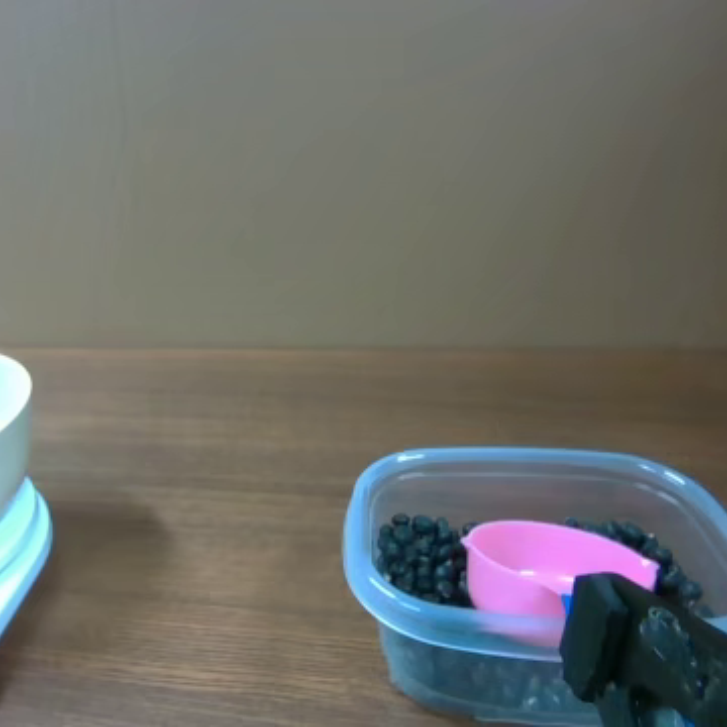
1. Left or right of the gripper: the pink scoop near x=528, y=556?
right
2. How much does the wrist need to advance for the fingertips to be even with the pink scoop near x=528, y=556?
roughly 16.4 cm
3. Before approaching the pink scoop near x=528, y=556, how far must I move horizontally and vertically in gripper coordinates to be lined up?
right: 11.8 cm, down: 13.4 cm
